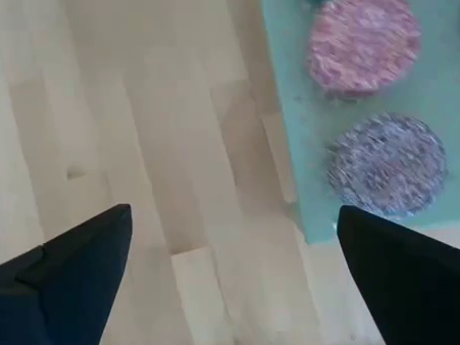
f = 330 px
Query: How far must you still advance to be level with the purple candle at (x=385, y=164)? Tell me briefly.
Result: 8.1 centimetres or so.
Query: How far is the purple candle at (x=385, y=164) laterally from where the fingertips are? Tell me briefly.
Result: Close to 9.1 centimetres to the right.
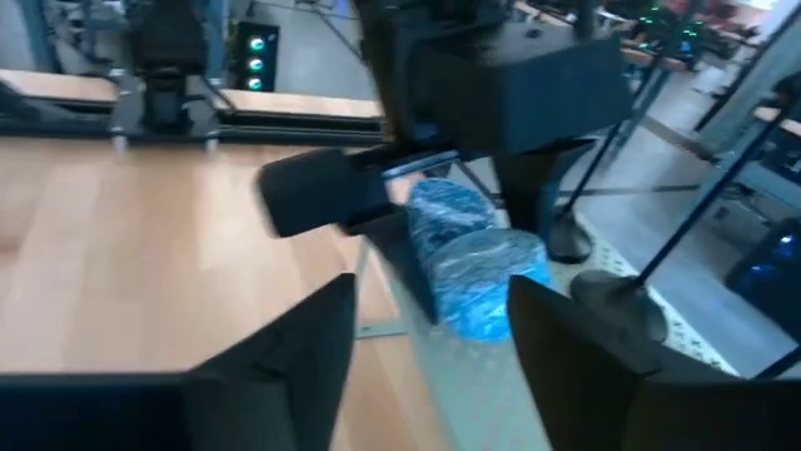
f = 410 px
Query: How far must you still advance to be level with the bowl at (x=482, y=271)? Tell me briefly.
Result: 9.0 centimetres or so.
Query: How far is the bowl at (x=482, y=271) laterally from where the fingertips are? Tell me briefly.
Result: Close to 3.2 centimetres to the right.
